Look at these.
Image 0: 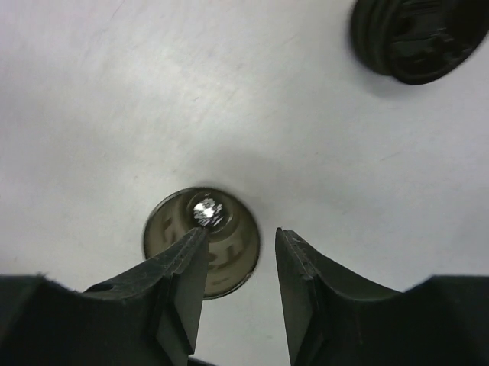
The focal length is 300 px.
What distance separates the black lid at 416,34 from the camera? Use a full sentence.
The camera sees the black lid at 416,34 at a depth of 24 cm.
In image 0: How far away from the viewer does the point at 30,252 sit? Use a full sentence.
Looking through the camera, the point at 30,252 is about 31 cm away.
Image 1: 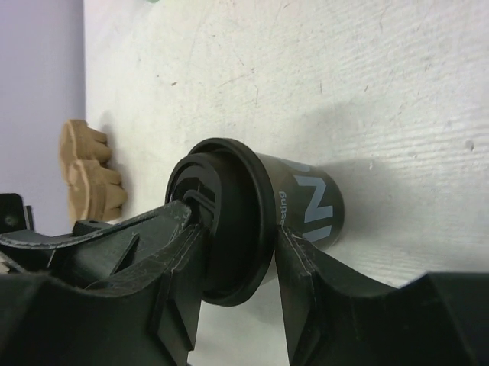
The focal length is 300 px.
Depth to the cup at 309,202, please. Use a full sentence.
The z-distance from the camera to the cup at 309,202 is 17 cm.
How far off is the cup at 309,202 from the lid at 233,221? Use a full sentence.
Measured in 3D, the distance from the lid at 233,221 to the cup at 309,202 is 5 cm.
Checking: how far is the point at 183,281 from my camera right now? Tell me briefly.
The point at 183,281 is at a depth of 9 cm.
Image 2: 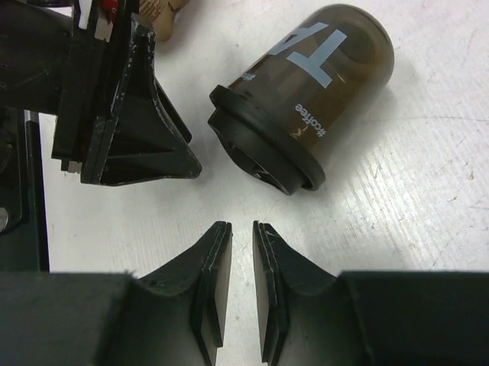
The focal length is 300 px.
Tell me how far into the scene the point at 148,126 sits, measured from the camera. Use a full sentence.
From the lens, the point at 148,126 is about 18 cm away.
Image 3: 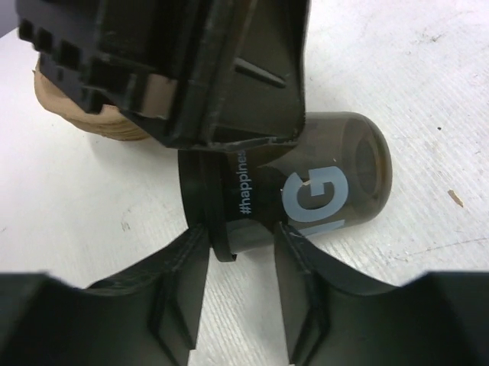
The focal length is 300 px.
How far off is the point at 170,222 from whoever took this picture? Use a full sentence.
The camera is separated from the point at 170,222 by 23 cm.
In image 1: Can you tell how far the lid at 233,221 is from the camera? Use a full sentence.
The camera sees the lid at 233,221 at a depth of 14 cm.
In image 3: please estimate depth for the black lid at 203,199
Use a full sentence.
From where the picture was taken, the black lid at 203,199 is about 14 cm away.
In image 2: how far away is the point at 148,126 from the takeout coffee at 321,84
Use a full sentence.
From the takeout coffee at 321,84 to the point at 148,126 it is 10 cm.
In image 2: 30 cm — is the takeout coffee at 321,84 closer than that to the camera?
yes
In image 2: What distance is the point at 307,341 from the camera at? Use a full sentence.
The range from the camera to the point at 307,341 is 6 cm.
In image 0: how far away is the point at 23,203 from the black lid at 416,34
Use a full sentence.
A straight line from the black lid at 416,34 to the point at 23,203 would be 40 cm long.
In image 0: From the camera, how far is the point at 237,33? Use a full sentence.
The camera sees the point at 237,33 at a depth of 29 cm.
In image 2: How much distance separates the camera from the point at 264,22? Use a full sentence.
The camera sees the point at 264,22 at a depth of 27 cm.
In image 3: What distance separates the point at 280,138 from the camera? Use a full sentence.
The point at 280,138 appears at a camera distance of 13 cm.
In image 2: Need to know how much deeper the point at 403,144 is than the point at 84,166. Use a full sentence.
The difference in camera distance, the point at 403,144 minus the point at 84,166, is 3 cm.
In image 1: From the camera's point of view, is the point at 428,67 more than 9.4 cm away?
yes
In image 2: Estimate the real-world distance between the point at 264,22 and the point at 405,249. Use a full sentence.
The Euclidean distance from the point at 264,22 to the point at 405,249 measures 22 cm.
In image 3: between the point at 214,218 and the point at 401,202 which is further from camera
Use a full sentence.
When the point at 214,218 and the point at 401,202 are compared by camera distance, the farther is the point at 401,202.
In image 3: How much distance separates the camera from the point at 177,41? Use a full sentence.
Along the camera's viewing axis, the point at 177,41 is 6 cm out.
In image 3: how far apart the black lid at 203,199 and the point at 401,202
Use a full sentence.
The point at 401,202 lies at a distance from the black lid at 203,199 of about 13 cm.
